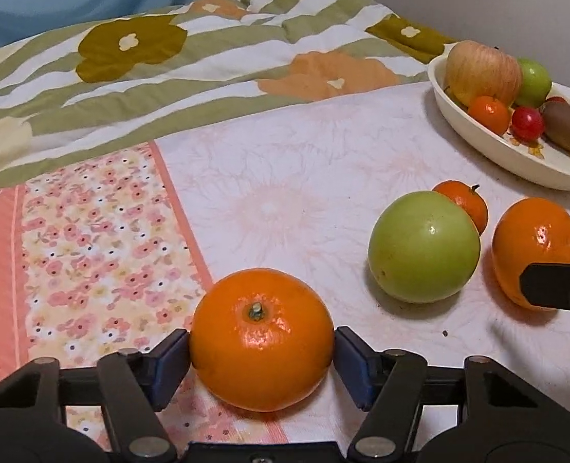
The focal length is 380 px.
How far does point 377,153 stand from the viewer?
0.879 feet

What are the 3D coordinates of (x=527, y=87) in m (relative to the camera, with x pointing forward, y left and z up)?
(0.304, -0.241, 0.144)

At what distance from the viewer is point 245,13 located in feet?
3.206

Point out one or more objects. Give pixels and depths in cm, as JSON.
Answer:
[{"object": "round orange mandarin", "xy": [262, 337], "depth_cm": 12.6}, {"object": "pink floral cloth", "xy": [269, 180], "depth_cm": 24.5}]

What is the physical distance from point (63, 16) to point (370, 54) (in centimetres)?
104.7

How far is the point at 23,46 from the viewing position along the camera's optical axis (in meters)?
0.748

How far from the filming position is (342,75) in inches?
27.67

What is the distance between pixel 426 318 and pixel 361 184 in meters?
0.100

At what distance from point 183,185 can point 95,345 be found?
0.116m

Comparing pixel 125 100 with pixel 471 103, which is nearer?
pixel 471 103

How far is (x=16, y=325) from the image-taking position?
0.547ft

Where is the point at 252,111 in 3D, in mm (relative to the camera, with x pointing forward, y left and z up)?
(603, 51, 195)

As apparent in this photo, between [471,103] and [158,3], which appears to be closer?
[471,103]

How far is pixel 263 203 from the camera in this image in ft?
0.759

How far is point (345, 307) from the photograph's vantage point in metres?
0.187

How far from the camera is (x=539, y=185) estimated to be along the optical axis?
258 mm

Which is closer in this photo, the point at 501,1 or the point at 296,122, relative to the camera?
the point at 296,122

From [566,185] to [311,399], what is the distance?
0.793ft
